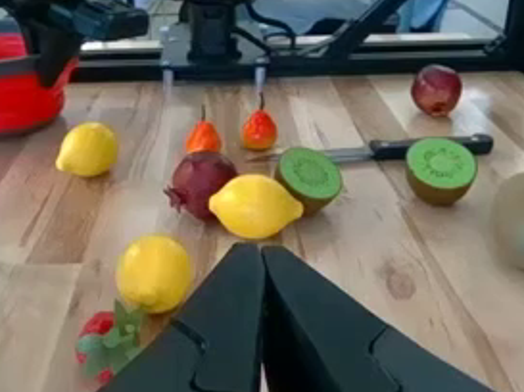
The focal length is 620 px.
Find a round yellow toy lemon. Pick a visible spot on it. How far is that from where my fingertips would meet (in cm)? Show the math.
Where the fingertips would meet: pixel (262, 286), depth: about 11.0 cm
Round yellow toy lemon: pixel (152, 268), depth: about 34.6 cm
Ahead = object depth - fingertip depth = 34.6 - 11.0 = 23.6 cm
Right of the fingertips: about -3.9 cm
Down from the fingertips: about 3.1 cm
Distance = sqrt(ahead^2 + right^2 + down^2) = sqrt(23.6^2 + (-3.9)^2 + 3.1^2) = 24.1 cm
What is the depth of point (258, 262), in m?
0.098
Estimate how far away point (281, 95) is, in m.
0.684
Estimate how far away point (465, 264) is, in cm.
39.3
